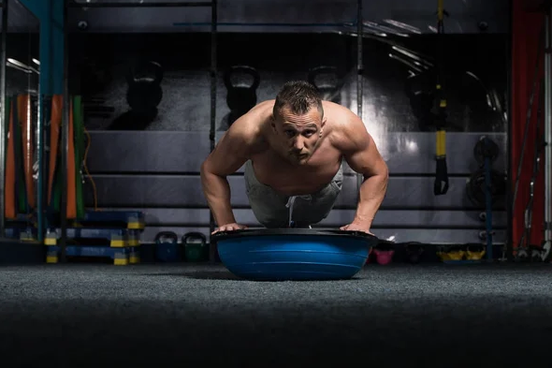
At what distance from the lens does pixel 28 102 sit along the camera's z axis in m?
6.53

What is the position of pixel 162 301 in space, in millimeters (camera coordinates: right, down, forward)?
(-375, 389, 2549)

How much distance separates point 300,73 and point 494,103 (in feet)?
6.35

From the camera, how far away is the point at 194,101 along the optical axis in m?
7.71

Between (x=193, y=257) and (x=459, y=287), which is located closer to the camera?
(x=459, y=287)

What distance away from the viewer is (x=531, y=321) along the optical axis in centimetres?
200

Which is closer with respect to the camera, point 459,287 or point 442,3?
point 459,287

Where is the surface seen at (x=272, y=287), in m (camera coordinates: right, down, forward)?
(-0.01, 0.44, 3.27)

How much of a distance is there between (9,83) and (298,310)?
4928 millimetres

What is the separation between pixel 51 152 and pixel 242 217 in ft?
6.36

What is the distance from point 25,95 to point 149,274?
275cm

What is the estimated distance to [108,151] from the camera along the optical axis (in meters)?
7.65

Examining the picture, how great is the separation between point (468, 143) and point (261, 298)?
537 centimetres

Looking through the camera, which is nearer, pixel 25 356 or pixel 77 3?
pixel 25 356

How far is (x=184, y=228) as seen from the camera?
25.1 ft

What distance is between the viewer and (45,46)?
7309 millimetres

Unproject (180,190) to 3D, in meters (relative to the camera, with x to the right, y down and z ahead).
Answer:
(-0.95, 0.06, 7.66)

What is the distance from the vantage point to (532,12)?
7.58m

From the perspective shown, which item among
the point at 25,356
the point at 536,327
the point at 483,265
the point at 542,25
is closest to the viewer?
the point at 25,356

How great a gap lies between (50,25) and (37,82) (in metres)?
0.69

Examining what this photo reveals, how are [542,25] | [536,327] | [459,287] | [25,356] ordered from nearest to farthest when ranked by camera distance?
[25,356] < [536,327] < [459,287] < [542,25]

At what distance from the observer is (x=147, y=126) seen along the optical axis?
767 centimetres

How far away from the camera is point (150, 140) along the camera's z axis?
25.1 ft
